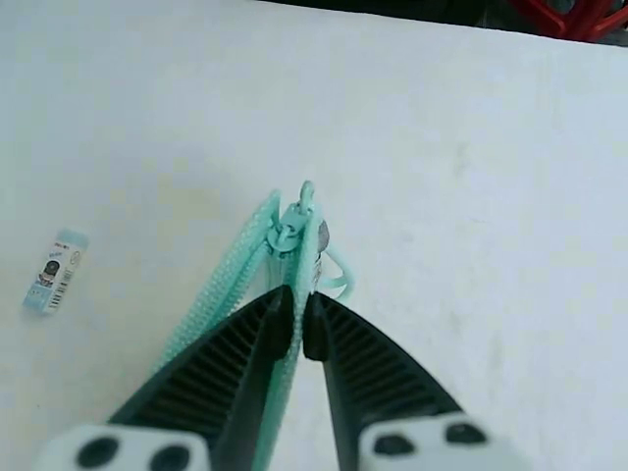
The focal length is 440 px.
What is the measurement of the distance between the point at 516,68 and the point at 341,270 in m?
0.206

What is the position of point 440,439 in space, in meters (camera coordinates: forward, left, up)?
(0.073, -0.019, -0.034)

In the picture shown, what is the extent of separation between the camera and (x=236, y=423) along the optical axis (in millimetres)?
89

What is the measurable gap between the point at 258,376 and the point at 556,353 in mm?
265

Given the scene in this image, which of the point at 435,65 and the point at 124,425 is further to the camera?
the point at 435,65

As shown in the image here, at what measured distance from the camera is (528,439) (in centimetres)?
29.0

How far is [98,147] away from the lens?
12.37 inches

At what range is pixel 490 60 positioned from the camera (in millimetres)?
341

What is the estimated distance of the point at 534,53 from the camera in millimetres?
343

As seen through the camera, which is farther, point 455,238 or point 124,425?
point 455,238

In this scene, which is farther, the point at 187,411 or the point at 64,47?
the point at 64,47

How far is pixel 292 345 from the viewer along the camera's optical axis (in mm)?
135

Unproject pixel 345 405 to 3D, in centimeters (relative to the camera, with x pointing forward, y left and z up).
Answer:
(8.8, -0.4, -3.4)

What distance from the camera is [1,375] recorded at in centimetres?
28.6

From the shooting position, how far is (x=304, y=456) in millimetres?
286

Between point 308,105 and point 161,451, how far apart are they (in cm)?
28.8

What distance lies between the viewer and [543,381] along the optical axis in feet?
0.977

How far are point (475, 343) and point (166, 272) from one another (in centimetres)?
21.6

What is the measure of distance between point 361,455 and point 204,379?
0.123 ft

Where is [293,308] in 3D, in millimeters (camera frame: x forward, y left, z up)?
(138, 9, -23)

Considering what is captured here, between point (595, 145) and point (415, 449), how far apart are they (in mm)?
336
